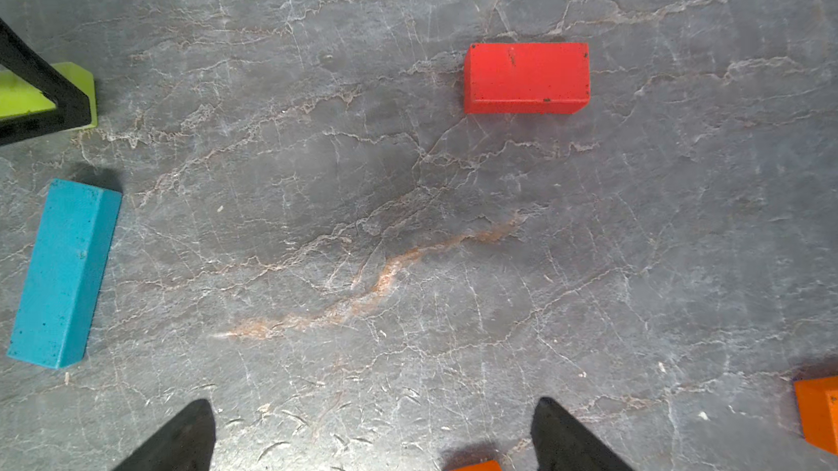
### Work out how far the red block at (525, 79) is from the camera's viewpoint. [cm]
17.6 centimeters.

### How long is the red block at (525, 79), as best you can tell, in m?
0.064 meters.

